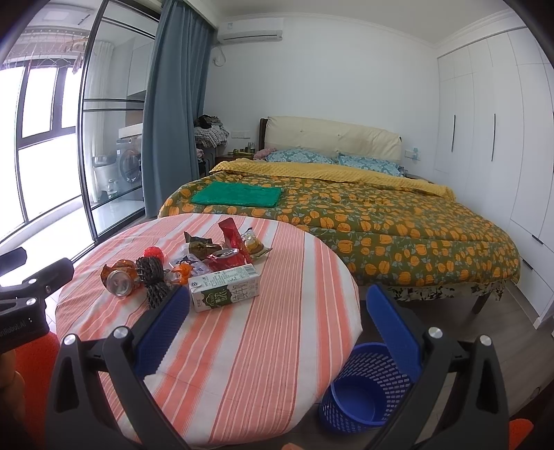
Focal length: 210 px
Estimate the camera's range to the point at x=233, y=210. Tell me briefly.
The camera sees the point at x=233, y=210 at a depth of 0.759m.

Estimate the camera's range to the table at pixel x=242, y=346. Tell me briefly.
The camera sees the table at pixel x=242, y=346 at a depth of 0.269m.

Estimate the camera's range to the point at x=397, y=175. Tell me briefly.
The camera sees the point at x=397, y=175 at a depth of 1.976m.

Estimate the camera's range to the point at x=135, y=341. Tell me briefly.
The camera sees the point at x=135, y=341 at a depth of 0.060m.

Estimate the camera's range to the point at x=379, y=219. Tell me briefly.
The camera sees the point at x=379, y=219 at a depth of 0.740m.

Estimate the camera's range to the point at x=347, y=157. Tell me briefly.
The camera sees the point at x=347, y=157 at a depth of 2.237m.

